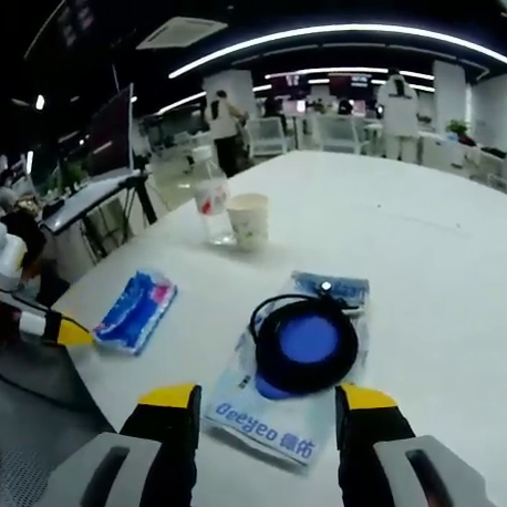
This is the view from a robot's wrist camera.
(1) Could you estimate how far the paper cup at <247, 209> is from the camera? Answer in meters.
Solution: 0.335 m
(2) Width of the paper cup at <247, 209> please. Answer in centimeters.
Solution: 5.5 cm
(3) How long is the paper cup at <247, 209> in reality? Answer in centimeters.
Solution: 9.4 cm
